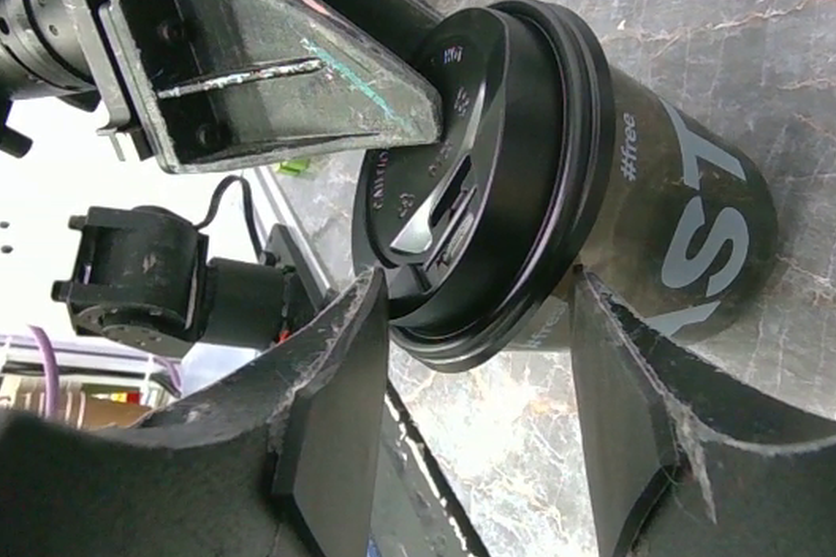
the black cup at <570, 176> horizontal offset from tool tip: right: 1.7 centimetres
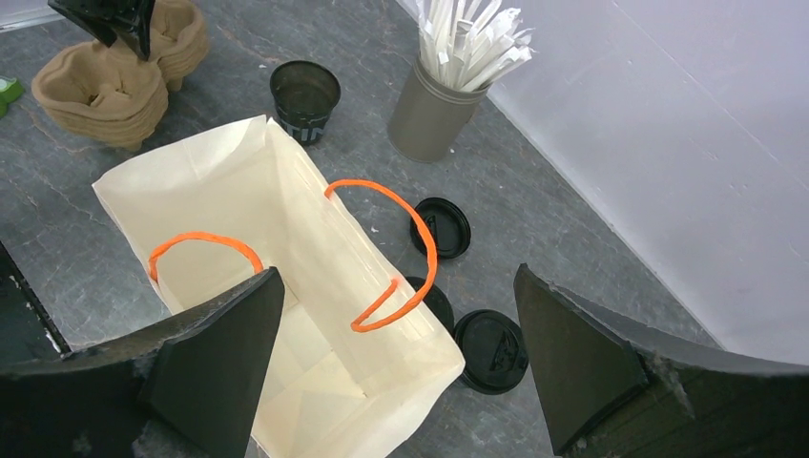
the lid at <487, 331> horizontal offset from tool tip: right: 9.3 centimetres
